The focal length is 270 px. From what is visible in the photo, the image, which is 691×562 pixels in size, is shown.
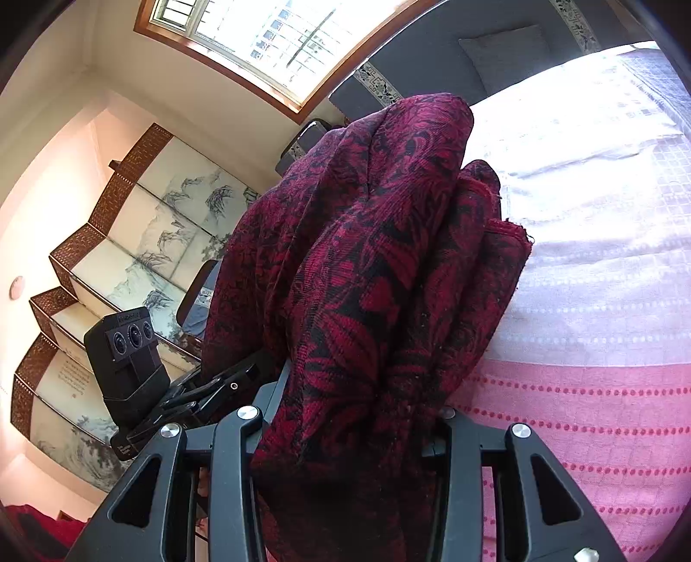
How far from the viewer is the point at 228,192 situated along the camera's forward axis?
1.820 meters

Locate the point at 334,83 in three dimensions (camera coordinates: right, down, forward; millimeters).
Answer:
(-53, -1135, 1116)

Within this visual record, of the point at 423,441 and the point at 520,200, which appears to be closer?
the point at 423,441

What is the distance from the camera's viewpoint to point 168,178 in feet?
5.191

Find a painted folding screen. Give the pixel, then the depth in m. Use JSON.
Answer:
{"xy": [129, 241], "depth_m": 1.530}

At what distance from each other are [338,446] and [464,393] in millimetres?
103

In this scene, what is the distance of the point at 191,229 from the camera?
5.733 ft

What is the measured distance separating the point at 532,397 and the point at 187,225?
7.031 ft

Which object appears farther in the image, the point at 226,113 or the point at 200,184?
the point at 200,184

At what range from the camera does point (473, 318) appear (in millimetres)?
78

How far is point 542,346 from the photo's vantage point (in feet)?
0.380

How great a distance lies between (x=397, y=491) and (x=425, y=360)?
46 mm

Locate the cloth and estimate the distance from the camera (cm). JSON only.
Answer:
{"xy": [380, 268], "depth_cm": 6.8}

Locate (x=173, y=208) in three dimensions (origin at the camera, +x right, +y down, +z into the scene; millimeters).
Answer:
(-1282, -651, 1652)

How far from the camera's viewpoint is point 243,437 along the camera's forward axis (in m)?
0.069

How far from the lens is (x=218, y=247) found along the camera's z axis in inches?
73.35

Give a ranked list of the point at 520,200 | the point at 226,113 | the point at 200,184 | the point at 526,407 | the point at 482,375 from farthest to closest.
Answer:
the point at 200,184 → the point at 226,113 → the point at 520,200 → the point at 482,375 → the point at 526,407

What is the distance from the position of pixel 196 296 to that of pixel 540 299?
1713 mm

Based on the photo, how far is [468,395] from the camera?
5.36 inches
